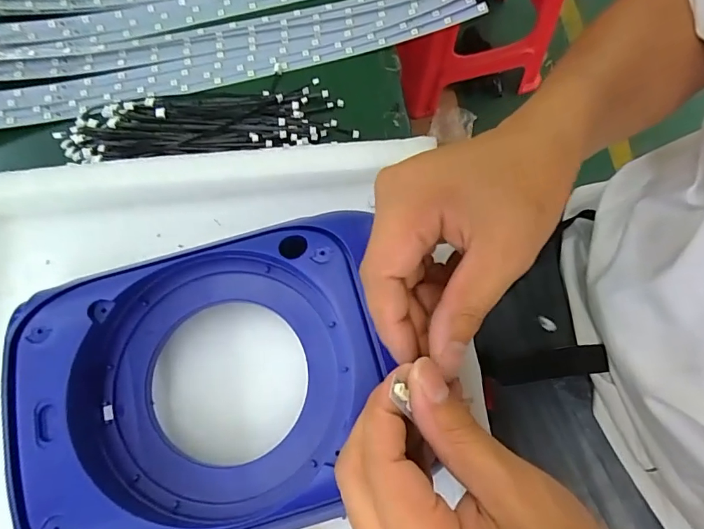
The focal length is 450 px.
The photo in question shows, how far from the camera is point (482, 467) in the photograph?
0.173 m

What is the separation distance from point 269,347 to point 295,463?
0.081m

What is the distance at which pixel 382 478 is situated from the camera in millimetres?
163

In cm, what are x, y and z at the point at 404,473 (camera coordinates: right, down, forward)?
(1.9, 7.6, 16.5)

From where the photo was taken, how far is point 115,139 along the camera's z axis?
0.351 metres

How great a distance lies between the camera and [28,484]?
0.226m

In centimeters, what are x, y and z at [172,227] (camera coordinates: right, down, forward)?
(-12.8, -2.6, 32.4)

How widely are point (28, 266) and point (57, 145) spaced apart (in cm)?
11.0

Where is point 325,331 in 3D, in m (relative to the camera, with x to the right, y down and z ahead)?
(-0.016, 0.040, 0.270)

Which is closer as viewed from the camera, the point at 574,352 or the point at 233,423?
the point at 233,423

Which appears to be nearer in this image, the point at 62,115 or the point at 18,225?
the point at 18,225

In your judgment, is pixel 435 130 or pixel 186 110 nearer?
pixel 186 110

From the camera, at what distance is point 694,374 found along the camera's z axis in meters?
0.300

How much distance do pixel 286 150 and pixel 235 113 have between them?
0.082 meters

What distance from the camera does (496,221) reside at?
193mm

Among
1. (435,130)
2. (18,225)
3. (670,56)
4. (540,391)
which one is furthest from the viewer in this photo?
(435,130)

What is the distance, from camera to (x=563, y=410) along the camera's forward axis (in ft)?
1.341

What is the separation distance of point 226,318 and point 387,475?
0.175m

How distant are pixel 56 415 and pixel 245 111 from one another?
9.72 inches

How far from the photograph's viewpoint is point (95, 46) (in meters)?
0.397

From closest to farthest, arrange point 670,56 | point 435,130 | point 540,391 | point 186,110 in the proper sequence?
point 670,56 < point 186,110 < point 540,391 < point 435,130

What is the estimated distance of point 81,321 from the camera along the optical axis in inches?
9.93

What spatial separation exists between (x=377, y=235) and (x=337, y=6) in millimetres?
291
